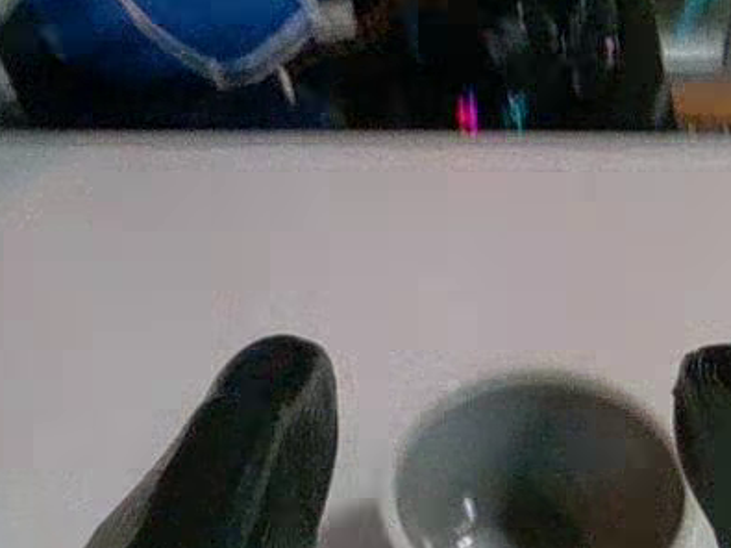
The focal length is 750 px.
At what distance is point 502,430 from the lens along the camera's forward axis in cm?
23.5

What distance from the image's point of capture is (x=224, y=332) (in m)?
0.377

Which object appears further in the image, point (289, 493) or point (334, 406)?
point (334, 406)

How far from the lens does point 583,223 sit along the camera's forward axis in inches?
16.41

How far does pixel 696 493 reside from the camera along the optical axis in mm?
93

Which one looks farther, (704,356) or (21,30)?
(21,30)

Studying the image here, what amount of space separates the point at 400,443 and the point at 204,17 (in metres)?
0.501

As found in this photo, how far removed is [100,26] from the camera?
2.074 feet

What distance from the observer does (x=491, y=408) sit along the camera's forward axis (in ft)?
0.755

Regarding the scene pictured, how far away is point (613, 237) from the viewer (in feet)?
1.318

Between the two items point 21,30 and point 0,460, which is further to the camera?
point 21,30

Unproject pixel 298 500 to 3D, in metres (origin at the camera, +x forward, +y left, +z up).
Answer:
(0.078, 0.007, -0.024)

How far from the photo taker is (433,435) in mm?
223

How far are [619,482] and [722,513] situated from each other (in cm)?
14.6

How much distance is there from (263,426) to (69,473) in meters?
0.275

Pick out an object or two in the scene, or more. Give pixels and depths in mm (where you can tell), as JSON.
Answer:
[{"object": "pale table", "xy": [409, 249]}, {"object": "upright white mug", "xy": [539, 524], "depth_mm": 256}]

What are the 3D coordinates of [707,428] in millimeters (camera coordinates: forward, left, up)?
(88, -43, -19)

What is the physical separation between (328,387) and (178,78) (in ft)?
1.962
